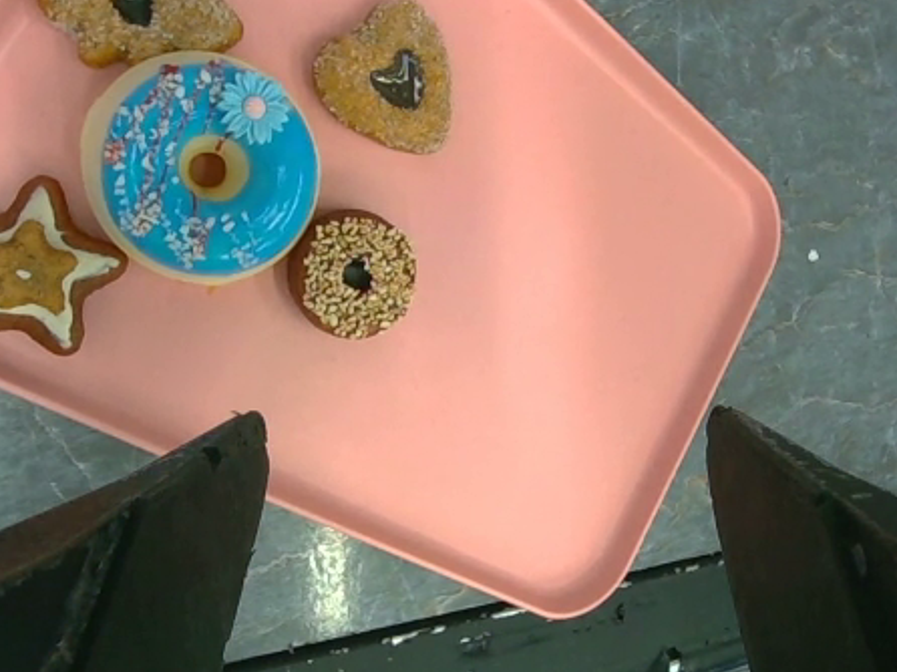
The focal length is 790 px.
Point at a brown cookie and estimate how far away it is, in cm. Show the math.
Pixel: (383, 77)
Edges: (355, 30), (442, 146)
Size in pixels = √((442 - 355)² + (146 - 30)²) = 145 px
Physical size ≈ 4.9 cm
Depth = focal length · physical size / size in pixels = 790 · 4.9 / 145 = 26.7 cm
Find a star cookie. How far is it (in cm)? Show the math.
Pixel: (29, 268)
Edges: (16, 195), (42, 344)
Size in pixels = √((42 - 16)² + (344 - 195)²) = 151 px
Physical size ≈ 4.4 cm
Depth = focal length · physical size / size in pixels = 790 · 4.4 / 151 = 23.0 cm
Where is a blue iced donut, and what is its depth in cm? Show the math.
Pixel: (198, 153)
Edges: (163, 57), (237, 278)
Size in pixels = √((237 - 163)² + (278 - 57)²) = 233 px
Physical size ≈ 6.6 cm
Depth = focal length · physical size / size in pixels = 790 · 6.6 / 233 = 22.4 cm
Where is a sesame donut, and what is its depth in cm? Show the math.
Pixel: (350, 270)
Edges: (318, 325), (389, 225)
Size in pixels = √((389 - 318)² + (325 - 225)²) = 123 px
Physical size ≈ 4.2 cm
Depth = focal length · physical size / size in pixels = 790 · 4.2 / 123 = 27.0 cm
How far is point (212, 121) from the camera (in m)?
0.227
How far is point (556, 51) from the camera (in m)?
0.315
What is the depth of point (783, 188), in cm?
39.0
